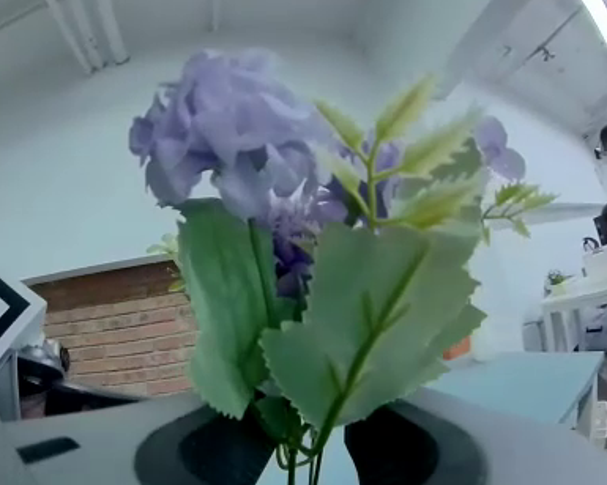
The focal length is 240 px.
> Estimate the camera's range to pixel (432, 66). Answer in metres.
roughly 1.051 m
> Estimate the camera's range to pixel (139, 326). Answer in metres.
roughly 0.853 m
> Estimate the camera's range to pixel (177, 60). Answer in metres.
roughly 1.152 m
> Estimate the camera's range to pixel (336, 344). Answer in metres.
roughly 0.062 m
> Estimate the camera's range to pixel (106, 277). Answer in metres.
roughly 0.878 m
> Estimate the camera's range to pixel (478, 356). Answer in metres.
roughly 0.731 m
